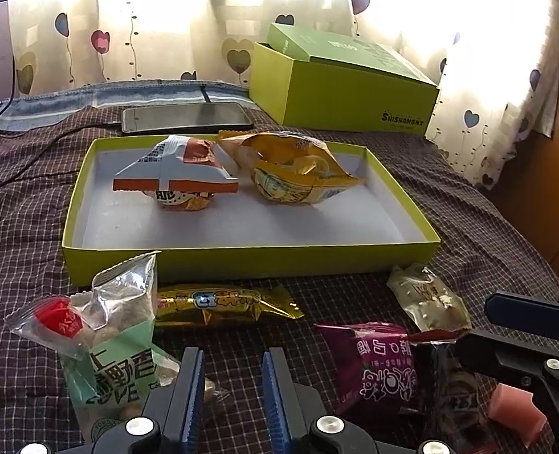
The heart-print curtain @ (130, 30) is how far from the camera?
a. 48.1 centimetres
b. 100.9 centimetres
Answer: a.
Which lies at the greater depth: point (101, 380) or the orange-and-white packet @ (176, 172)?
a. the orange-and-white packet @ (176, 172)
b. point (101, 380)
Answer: a.
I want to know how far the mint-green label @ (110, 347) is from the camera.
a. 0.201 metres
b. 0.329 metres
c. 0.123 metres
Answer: c.
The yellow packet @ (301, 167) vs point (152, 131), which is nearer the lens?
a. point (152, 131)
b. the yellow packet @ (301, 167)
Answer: b.
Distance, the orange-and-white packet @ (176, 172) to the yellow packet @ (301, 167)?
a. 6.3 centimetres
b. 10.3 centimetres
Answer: b.
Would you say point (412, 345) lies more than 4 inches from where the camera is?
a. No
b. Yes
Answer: b.
